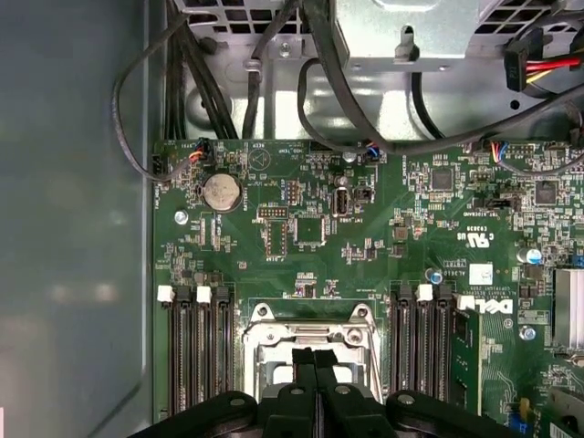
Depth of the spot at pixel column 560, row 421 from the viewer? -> 170 mm
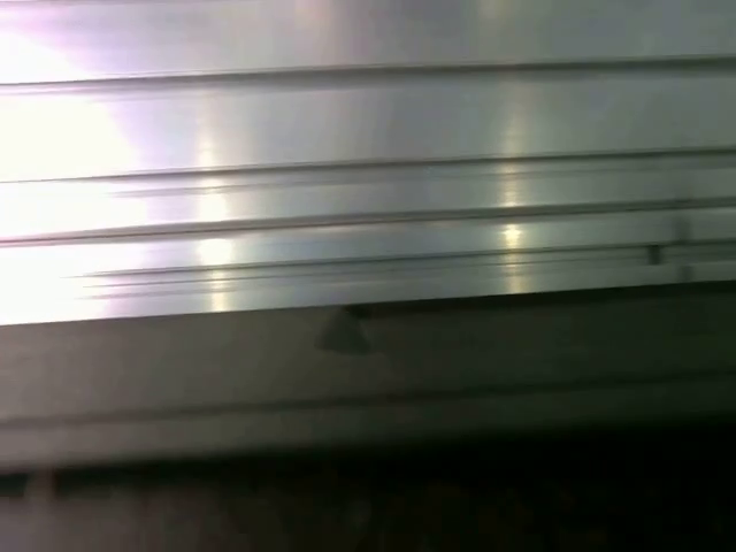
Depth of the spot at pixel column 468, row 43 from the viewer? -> 185 mm
